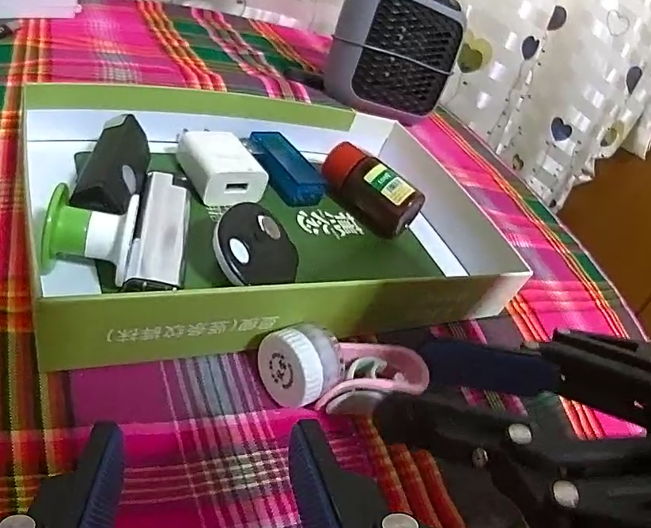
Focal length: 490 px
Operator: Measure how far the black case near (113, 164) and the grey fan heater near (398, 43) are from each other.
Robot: Approx. 0.286 m.
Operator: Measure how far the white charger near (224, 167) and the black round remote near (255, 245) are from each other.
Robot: Approx. 0.051 m.
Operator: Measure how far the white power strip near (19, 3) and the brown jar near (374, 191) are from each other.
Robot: Approx. 0.361 m.
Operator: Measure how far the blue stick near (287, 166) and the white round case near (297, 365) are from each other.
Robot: Approx. 0.132 m.
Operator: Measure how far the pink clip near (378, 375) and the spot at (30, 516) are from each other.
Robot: Approx. 0.137 m.
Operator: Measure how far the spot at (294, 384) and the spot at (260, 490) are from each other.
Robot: Approx. 0.037 m.
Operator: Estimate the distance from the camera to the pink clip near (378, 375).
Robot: Approx. 0.183 m.
